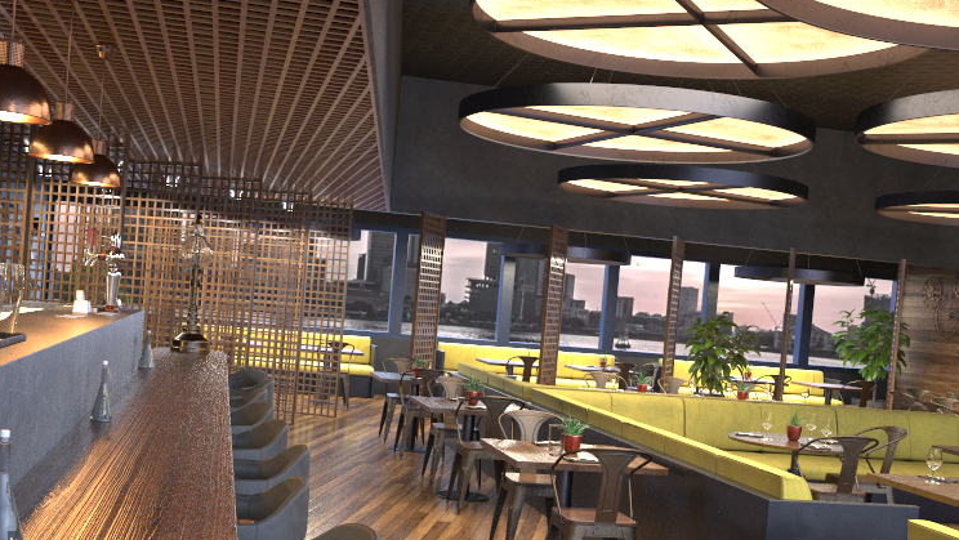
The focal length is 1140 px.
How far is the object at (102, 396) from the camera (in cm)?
392.6
